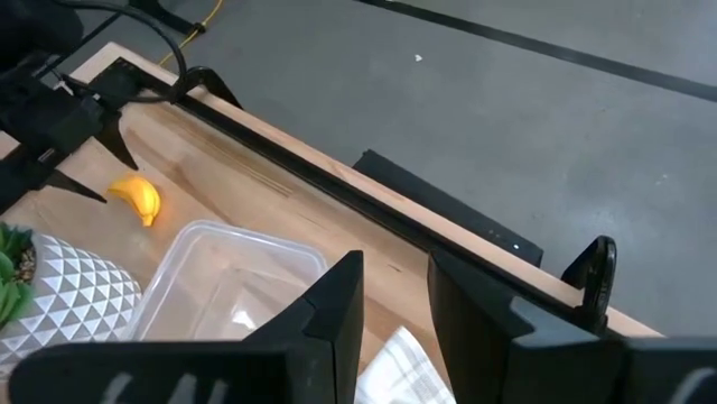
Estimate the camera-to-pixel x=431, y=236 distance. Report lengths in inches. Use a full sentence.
The distance between the lens and pixel x=431, y=236 is 15 in.
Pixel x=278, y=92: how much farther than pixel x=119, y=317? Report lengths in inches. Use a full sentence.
The additional distance from the camera to pixel x=278, y=92, beyond pixel x=119, y=317, is 57 in.
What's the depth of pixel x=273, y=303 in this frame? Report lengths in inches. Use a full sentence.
Pixel x=273, y=303 sits 15 in from the camera.
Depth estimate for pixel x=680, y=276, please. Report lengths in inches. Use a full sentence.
Seen from the camera, pixel x=680, y=276 lies at a depth of 43 in.
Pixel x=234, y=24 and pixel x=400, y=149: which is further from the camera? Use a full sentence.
Of pixel x=234, y=24 and pixel x=400, y=149, the more remote from the camera is pixel x=234, y=24.
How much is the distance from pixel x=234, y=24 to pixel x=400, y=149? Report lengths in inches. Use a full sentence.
Taking depth into account, pixel x=234, y=24 and pixel x=400, y=149 are 56 in apart.
